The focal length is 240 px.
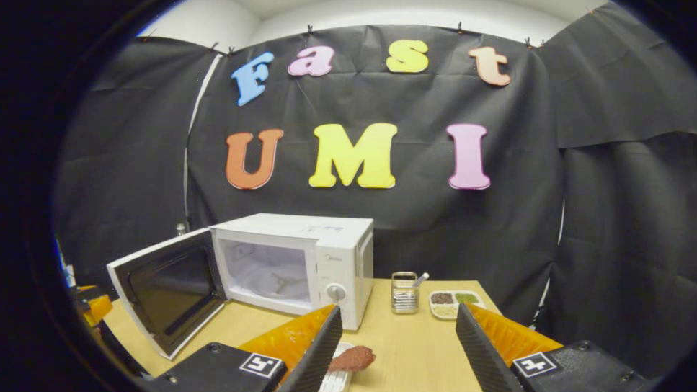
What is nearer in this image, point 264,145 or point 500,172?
point 500,172

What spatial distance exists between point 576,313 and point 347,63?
62.30 inches

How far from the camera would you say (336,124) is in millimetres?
963

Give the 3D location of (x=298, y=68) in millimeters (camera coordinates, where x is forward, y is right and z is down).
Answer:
(988, -286, -727)

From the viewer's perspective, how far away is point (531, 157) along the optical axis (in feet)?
2.298

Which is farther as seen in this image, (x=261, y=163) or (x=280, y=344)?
(x=261, y=163)

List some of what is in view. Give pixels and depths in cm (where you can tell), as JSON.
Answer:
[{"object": "microwave", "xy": [320, 263], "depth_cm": 46.4}, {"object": "door", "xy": [169, 292]}, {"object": "compartment tray", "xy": [453, 303], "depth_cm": 53.3}, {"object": "small white dish", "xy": [332, 384], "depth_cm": 26.0}, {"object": "wire holder", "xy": [403, 292]}]

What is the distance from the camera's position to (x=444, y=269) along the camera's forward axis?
0.804 metres

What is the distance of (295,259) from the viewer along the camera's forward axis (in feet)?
2.697

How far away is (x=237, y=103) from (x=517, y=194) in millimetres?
1349

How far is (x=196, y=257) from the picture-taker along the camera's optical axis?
0.509 metres

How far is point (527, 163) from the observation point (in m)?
0.707

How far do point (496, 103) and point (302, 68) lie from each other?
921 millimetres

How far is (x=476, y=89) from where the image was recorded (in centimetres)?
78.9

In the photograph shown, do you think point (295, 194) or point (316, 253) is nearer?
point (316, 253)

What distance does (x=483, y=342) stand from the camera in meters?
0.074

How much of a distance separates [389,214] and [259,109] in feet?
2.705

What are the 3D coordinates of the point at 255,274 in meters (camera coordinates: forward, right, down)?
(0.716, -0.334, 0.295)
